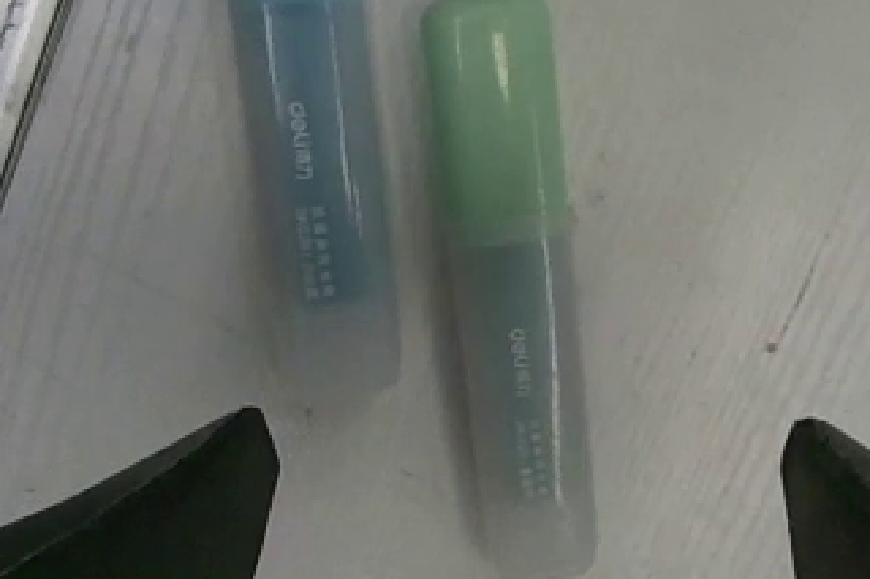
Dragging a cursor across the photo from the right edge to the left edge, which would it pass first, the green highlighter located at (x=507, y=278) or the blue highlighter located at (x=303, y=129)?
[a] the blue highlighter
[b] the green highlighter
[b] the green highlighter
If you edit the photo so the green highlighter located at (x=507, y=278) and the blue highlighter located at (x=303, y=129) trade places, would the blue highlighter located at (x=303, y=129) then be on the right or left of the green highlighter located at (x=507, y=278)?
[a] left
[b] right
[b] right
